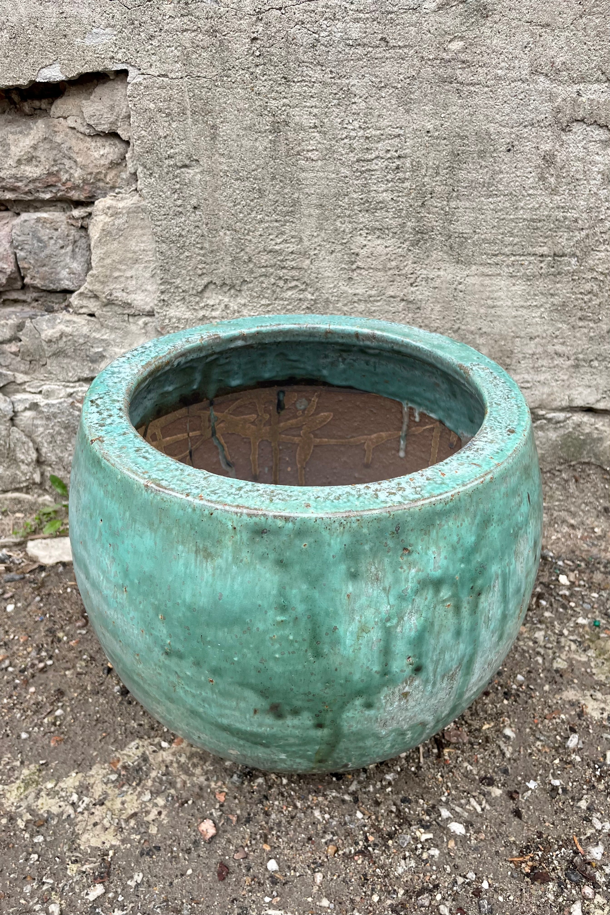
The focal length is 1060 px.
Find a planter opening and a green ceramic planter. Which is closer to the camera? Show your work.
Planter opening: at (306, 414), depth ≈ 123.5 cm
Green ceramic planter: at (307, 561), depth ≈ 87.2 cm
Depths: 87.2 < 123.5
Closer to the camera: green ceramic planter
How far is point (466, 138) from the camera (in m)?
1.24
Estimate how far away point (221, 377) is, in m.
1.16
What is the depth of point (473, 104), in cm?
122.5
